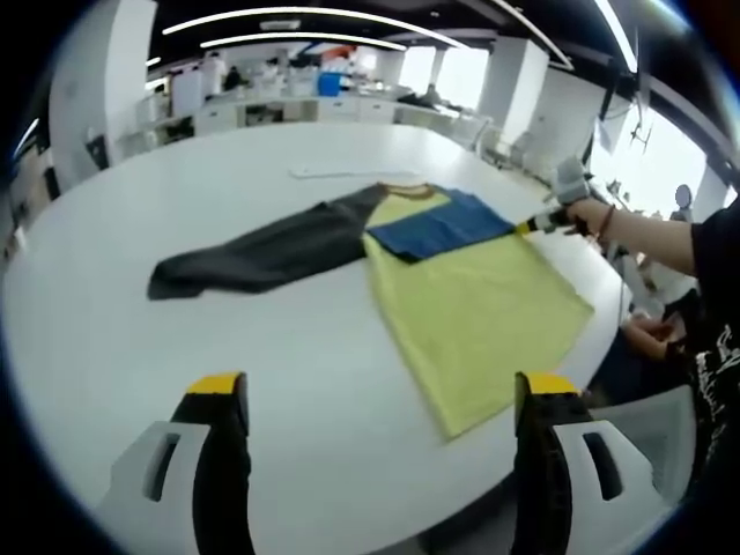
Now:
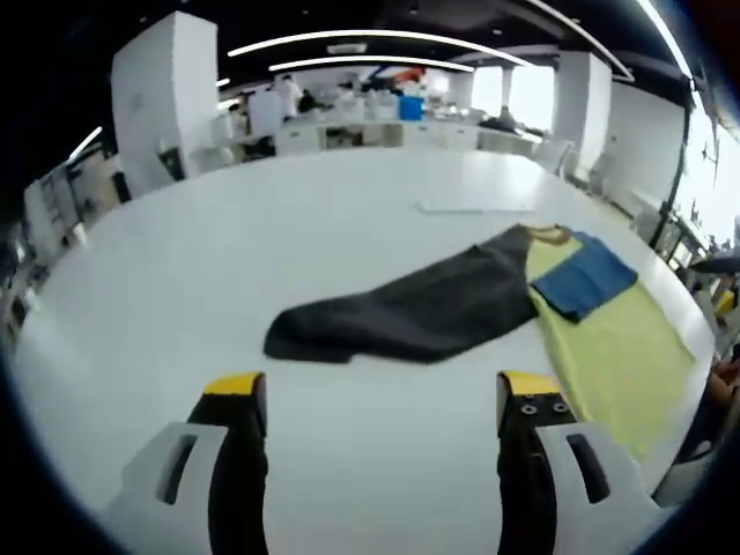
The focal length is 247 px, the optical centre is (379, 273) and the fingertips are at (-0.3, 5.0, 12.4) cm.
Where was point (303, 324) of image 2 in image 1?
[170, 269]
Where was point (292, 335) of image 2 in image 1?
[162, 278]
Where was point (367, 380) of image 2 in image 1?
[209, 308]
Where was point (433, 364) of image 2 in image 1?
[259, 294]
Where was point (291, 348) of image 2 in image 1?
[163, 289]
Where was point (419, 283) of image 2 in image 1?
[264, 234]
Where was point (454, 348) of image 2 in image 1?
[279, 281]
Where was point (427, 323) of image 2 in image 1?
[260, 263]
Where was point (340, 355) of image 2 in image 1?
[195, 291]
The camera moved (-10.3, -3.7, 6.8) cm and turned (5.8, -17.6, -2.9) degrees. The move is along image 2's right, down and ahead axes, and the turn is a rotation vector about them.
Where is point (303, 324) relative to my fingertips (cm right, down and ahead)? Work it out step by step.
Same point in image 1: (170, 269)
Lens distortion: too large to triangulate
Depth by eye ≈ 21.6 cm
Right of the camera ≈ -7.0 cm
Down from the camera ≈ 4.6 cm
From the fingertips = (right, down, depth) - fingertips = (-7.0, 4.6, 21.6) - (-0.3, 5.0, 12.4) = (-6.7, -0.4, 9.2) cm
Would closing now pinch that exact spot? no
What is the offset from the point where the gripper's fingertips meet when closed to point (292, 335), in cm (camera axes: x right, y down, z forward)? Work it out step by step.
Same point in image 1: (162, 278)
Lens distortion: too large to triangulate
Depth by eye ≈ 21.5 cm
Right of the camera ≈ -8.0 cm
Down from the camera ≈ 5.8 cm
From the fingertips = (right, down, depth) - fingertips = (-8.0, 5.8, 21.5) - (-0.3, 5.0, 12.4) = (-7.7, 0.8, 9.1) cm
Would closing now pinch that exact spot? no
